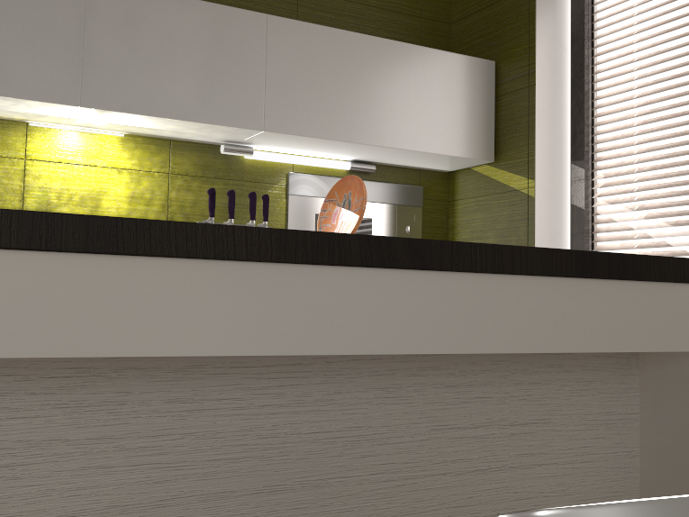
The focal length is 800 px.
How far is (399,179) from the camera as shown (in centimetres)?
353

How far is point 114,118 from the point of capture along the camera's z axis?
2690mm

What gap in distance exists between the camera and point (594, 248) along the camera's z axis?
317 cm

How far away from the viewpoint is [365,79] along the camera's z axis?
10.1 feet

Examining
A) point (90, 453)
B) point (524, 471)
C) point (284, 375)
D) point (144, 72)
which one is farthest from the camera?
point (144, 72)

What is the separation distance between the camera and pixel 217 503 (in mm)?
1383

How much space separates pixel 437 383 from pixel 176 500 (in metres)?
0.57

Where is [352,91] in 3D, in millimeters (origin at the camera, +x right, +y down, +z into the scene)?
(31, -638, 3041)

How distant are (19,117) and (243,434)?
1.78 m

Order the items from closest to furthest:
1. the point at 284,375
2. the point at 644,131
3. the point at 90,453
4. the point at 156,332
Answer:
1. the point at 156,332
2. the point at 90,453
3. the point at 284,375
4. the point at 644,131

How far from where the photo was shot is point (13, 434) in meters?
1.22

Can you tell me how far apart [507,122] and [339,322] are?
227 cm

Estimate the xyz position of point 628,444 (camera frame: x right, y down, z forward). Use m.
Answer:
(0.66, 0.43, 1.88)

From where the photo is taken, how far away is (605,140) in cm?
312

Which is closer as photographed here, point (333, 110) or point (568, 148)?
point (333, 110)

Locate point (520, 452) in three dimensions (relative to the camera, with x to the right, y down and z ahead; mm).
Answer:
(373, 413, 1720)

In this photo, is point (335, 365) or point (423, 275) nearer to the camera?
point (423, 275)

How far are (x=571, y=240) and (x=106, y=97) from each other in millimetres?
1852

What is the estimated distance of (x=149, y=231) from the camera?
1.13 m

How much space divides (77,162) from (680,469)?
2.16m

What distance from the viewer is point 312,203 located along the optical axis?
3300 millimetres

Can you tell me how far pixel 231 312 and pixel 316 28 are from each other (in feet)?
6.62

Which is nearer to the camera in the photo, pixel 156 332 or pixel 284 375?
pixel 156 332
